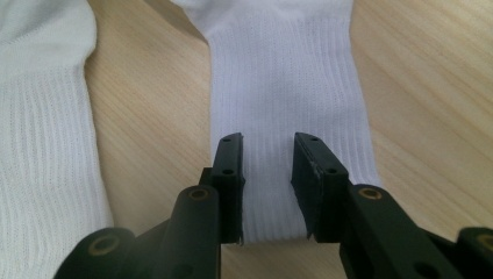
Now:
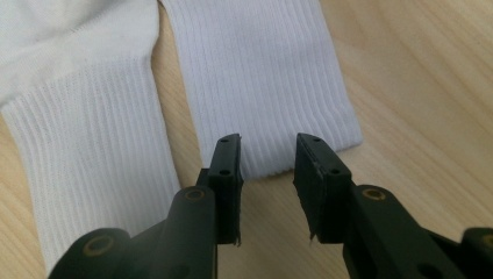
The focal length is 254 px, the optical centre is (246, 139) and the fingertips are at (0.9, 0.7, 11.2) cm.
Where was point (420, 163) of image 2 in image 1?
[401, 175]
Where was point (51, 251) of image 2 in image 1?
out of view
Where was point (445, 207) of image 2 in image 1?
[433, 220]
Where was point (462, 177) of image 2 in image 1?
[445, 187]
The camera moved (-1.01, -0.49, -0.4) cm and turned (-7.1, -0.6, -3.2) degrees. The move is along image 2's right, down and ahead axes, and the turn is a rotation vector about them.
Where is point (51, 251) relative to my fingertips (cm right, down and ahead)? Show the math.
In image 1: out of view, so can't triangulate
Estimated depth ≈ 12.3 cm
Right of the camera = (x − centre x) × depth / focal length = (51 − 246) × 12.3 / 254 = -9.4 cm
Down from the camera = (y − centre y) × depth / focal length = (251 − 139) × 12.3 / 254 = 5.4 cm
Offset = (right, down, depth) − fingertips = (-9.4, 5.4, 12.3) − (0.9, 0.7, 11.2) = (-10.3, 4.7, 1.1) cm
Would closing now pinch that exact spot? no
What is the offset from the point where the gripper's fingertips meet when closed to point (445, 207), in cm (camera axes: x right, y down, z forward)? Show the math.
In image 1: (433, 220)
Lens distortion: small, but the point shifts too little to triangulate reliably
Estimated depth ≈ 11.9 cm
Right of the camera ≈ 9.5 cm
Down from the camera ≈ 3.2 cm
Offset = (right, down, depth) − fingertips = (9.5, 3.2, 11.9) − (0.9, 0.7, 11.2) = (8.6, 2.5, 0.7) cm
Would closing now pinch that exact spot? no
